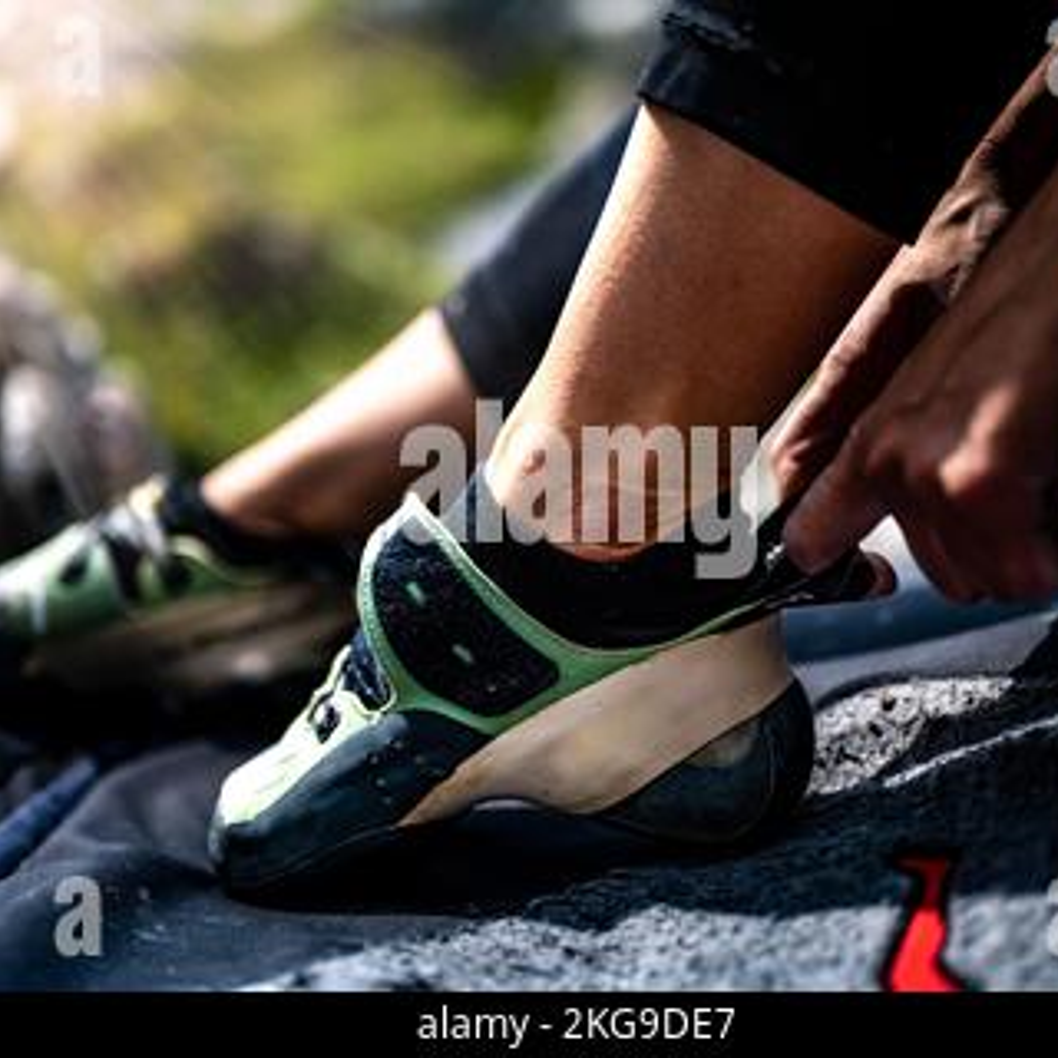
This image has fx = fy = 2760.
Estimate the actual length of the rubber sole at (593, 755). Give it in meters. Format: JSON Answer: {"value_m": 0.225}
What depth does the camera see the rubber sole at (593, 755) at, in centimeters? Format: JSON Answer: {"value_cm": 102.3}
